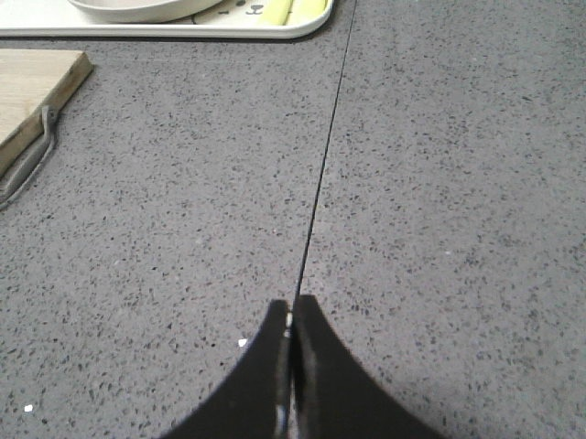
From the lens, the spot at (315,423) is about 2.5 inches away.
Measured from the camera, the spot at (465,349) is 8.0 inches away.
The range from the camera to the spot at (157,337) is 8.9 inches.
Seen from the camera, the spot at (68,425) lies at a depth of 8.0 inches.
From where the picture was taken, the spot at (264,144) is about 11.9 inches away.
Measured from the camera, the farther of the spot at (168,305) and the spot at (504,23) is the spot at (504,23).
